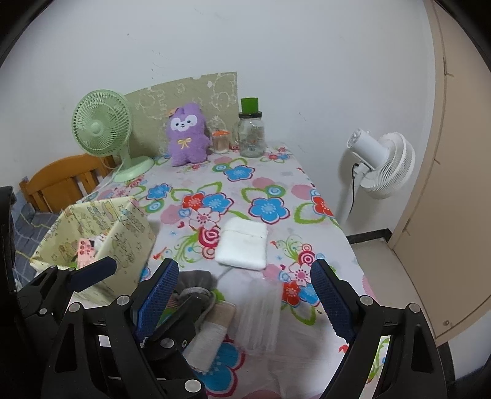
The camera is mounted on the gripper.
If I flick the white fan at [386, 166] sideways toward whichever left-or-right border of the image is closest, does it go right or left?
right

If this photo were rotated 180 degrees, would the green desk fan at [101, 119] end up left of centre?
no

Of the two sideways gaps around the white fan at [386, 166], is the gap to the left border the larger one?
yes

